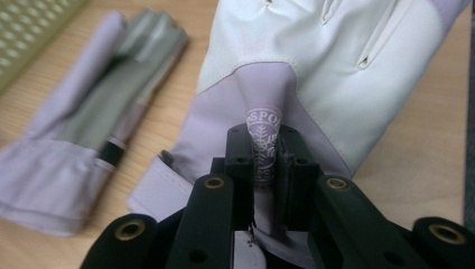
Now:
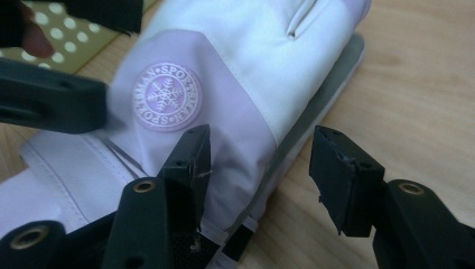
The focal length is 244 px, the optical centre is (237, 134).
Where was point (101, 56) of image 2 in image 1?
[15, 83]
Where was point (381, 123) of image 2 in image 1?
[198, 74]
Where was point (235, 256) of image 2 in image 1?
[112, 164]
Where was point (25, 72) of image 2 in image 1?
moved
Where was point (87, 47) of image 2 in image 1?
[1, 77]
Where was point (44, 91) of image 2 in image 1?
moved
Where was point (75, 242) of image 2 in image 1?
on the gripper
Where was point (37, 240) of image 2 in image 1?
on the gripper
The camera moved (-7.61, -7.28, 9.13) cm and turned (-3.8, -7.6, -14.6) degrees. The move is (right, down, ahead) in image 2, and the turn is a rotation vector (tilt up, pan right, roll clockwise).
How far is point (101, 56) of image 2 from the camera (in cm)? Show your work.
In image 1: (15, 83)
Lens distortion: small
Without the rotation = (15, 83) rotated by (3.8, 7.6, 14.6) degrees = (83, 25)
Shift in y = 25 - 56 = -31 px
Pixels from centre = 25 - 134 = -109 px
Depth = (focal length * move down - pixels from centre * move ahead) / shift = (244 * (-7.28) - (-109) * 9.13) / (-31) = (-1776.32 - (-995.17)) / (-31) = -781.15 / (-31) = 25.2 cm
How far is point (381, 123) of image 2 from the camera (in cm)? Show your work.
In image 1: (198, 74)
Lens distortion: small
Without the rotation = (198, 74) rotated by (3.8, 7.6, 14.6) degrees = (248, 53)
Shift in x = 248 - 381 = -133 px
Pixels from centre = 248 - 237 = 11 px
Depth = (focal length * move right - pixels from centre * move ahead) / shift = (244 * (-7.61) - 11 * 9.13) / (-133) = (-1856.84 - 100.43) / (-133) = -1957.27 / (-133) = 14.7 cm
